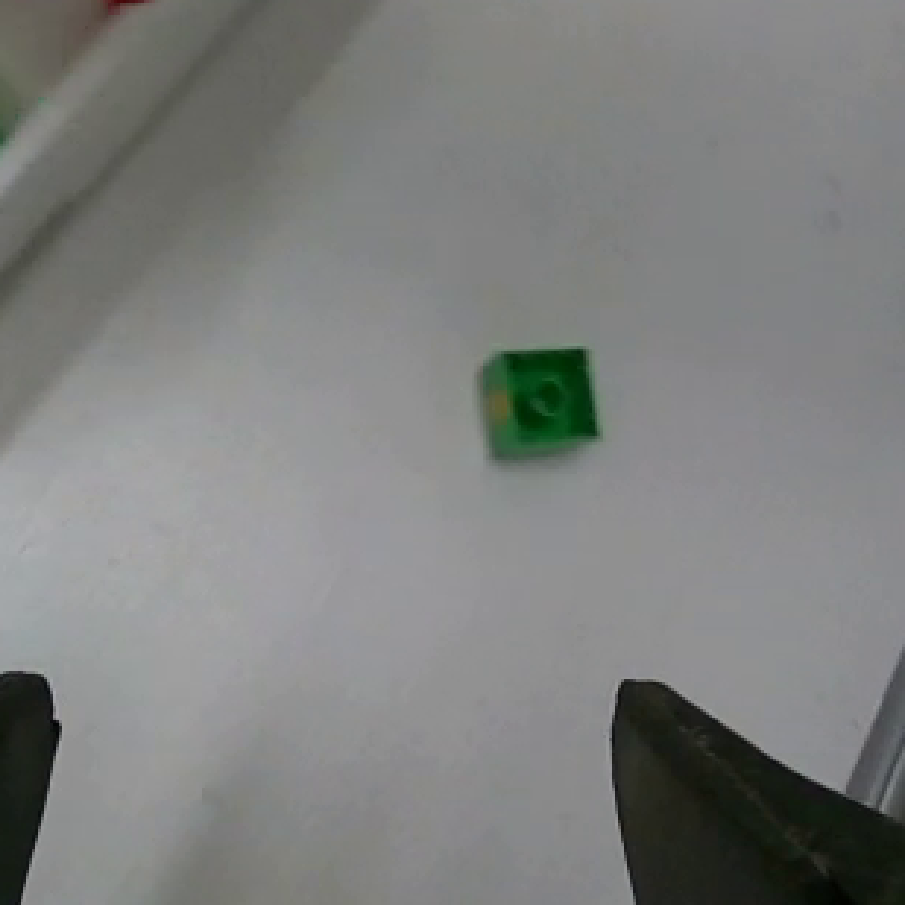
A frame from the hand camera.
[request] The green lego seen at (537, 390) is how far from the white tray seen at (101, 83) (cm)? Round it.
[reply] 17
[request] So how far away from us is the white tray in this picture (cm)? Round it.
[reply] 27
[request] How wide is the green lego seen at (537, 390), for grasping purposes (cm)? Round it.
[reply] 4
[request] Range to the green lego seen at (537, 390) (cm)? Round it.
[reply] 38
